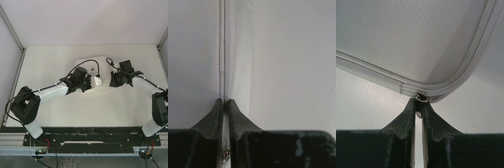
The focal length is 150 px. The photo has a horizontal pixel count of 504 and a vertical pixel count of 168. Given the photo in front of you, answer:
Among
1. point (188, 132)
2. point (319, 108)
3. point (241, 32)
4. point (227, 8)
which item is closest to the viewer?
point (188, 132)

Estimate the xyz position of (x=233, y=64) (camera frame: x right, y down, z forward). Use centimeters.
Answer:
(-1.8, -1.8, 14.3)

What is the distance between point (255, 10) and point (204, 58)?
0.12 m

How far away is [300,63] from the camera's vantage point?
21.1 cm

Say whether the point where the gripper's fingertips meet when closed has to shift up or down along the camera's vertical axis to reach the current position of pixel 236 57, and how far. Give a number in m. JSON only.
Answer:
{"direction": "up", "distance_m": 0.044}

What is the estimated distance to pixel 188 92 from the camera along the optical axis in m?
0.15

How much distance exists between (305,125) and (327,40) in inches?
4.49

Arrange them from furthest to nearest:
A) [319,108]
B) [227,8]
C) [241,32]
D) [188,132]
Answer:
[319,108], [241,32], [227,8], [188,132]

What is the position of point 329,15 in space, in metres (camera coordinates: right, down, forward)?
(0.093, -0.084, 0.201)

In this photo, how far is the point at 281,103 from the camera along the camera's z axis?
0.22 meters

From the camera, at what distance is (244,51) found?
6.82 inches

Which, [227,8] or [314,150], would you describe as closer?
[314,150]

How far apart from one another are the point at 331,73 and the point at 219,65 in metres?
0.14

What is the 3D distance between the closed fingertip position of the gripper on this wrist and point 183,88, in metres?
0.05

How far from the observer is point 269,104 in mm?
223

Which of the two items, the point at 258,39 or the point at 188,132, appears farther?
the point at 258,39

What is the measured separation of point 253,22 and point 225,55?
0.10 metres

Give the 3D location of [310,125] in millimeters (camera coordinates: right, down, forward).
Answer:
(77, 56, 215)

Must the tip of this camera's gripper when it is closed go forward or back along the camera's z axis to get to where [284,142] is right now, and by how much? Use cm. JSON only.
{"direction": "back", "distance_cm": 11.3}

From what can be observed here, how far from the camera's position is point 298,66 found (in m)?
0.21

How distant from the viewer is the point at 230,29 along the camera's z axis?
13.7cm

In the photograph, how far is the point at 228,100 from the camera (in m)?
0.14

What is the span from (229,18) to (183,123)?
0.12 metres

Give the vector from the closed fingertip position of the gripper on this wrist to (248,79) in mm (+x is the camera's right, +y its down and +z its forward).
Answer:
(21, -24, 55)

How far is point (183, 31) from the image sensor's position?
0.460 feet

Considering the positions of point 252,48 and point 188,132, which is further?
point 252,48

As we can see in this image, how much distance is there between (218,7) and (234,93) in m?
0.08
